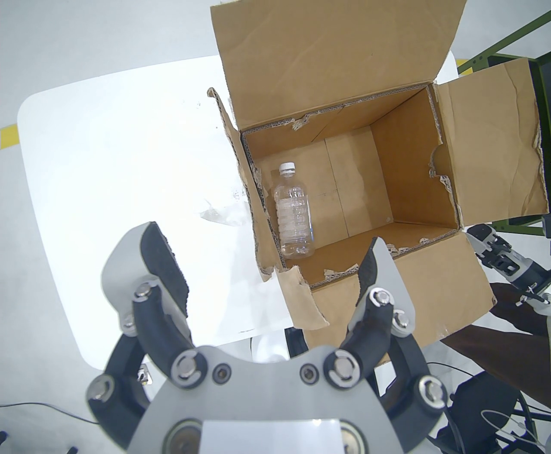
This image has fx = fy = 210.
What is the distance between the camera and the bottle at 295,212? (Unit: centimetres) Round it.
Looks like 39 cm.

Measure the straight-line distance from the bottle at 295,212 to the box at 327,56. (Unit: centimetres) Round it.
I get 23 cm.

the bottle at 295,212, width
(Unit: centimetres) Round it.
About 6 cm across.

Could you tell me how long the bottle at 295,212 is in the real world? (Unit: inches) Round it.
Approximately 7 in.

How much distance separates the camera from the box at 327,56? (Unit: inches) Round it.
Somewhere near 8 in.

